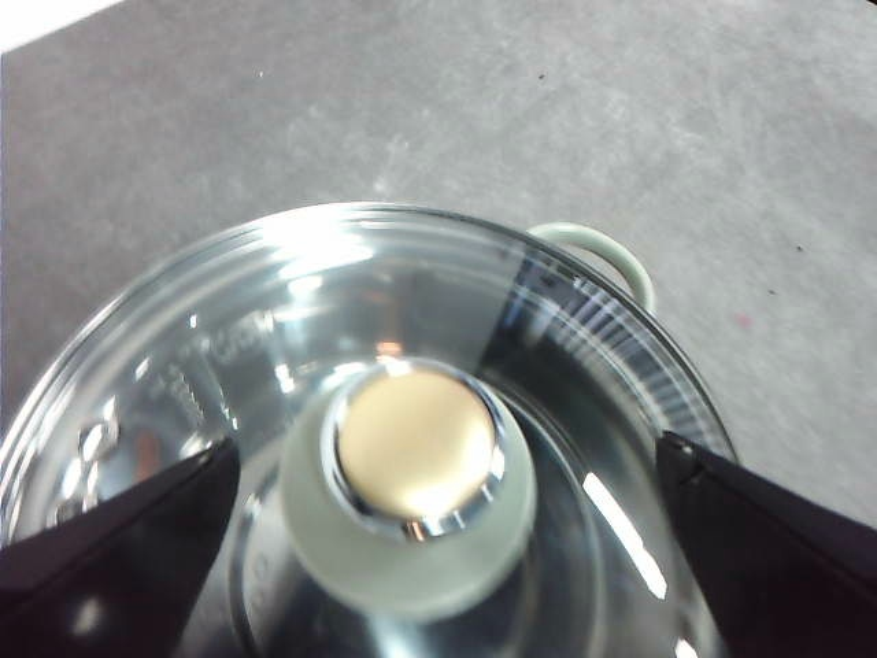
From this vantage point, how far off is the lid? roughly 28.3 cm
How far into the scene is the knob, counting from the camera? roughly 14.8 cm
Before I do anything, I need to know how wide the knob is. roughly 6.9 cm
